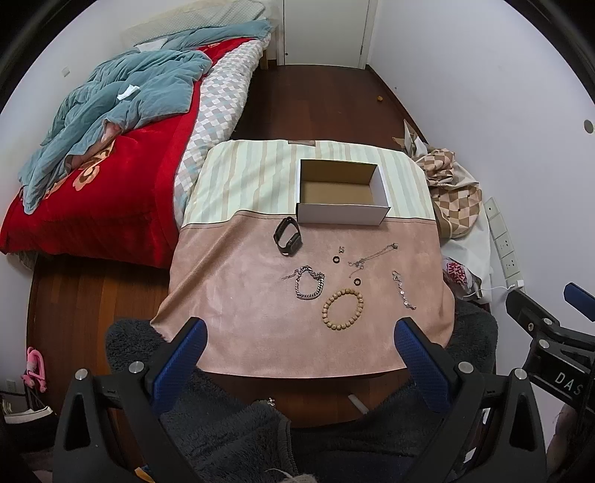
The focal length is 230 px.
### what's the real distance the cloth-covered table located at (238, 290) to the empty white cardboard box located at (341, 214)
They're about 24.4 centimetres apart.

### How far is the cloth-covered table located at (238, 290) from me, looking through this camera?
About 40.8 centimetres.

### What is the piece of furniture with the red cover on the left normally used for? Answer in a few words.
Sleeping or resting

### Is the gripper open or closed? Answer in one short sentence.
The gripper is open.

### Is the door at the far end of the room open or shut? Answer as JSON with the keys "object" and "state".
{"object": "door", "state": "shut"}

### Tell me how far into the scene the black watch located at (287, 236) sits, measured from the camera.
Around 45.6 centimetres.

